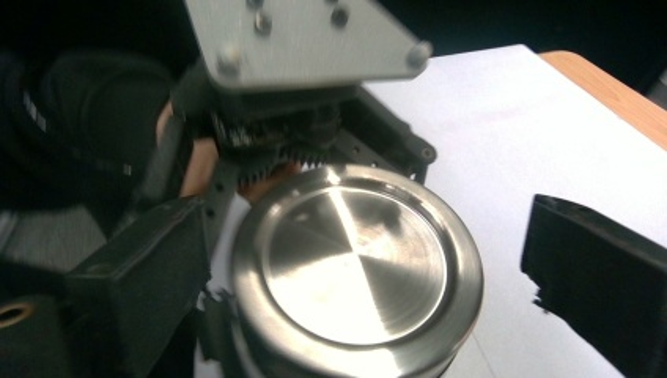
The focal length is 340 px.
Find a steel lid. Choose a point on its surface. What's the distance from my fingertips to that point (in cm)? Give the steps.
Where the fingertips would meet: pixel (360, 208), depth ≈ 11.2 cm
Steel lid: pixel (357, 266), depth ≈ 8.1 cm
Ahead = object depth − fingertip depth = 8.1 − 11.2 = -3.1 cm
Right of the fingertips ≈ -0.3 cm
Down from the fingertips ≈ 1.2 cm
Straight-line distance = √(ahead² + right² + down²) = √((-3.1)² + (-0.3)² + 1.2²) = 3.3 cm
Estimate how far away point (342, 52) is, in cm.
8.1
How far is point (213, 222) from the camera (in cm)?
11.3
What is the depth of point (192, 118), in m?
0.120
